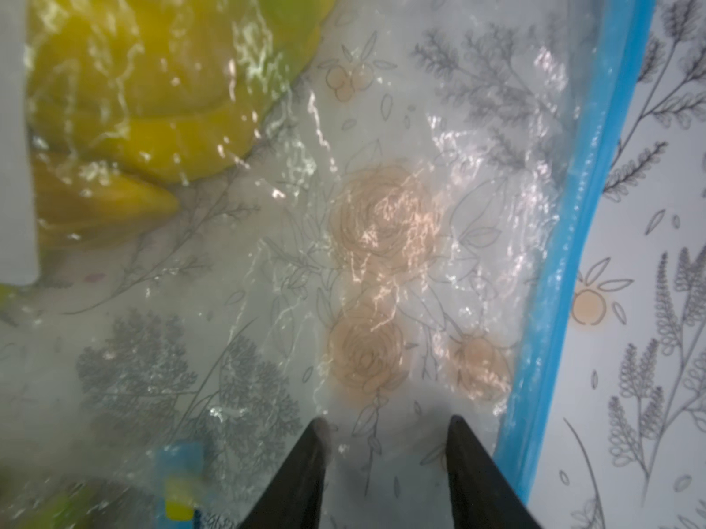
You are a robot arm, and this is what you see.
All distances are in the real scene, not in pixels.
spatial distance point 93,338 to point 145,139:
7.7 cm.
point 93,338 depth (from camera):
12.6 cm.
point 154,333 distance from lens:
12.0 cm.
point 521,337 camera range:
9.3 cm.
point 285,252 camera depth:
11.1 cm.
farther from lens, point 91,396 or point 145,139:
Point 91,396.
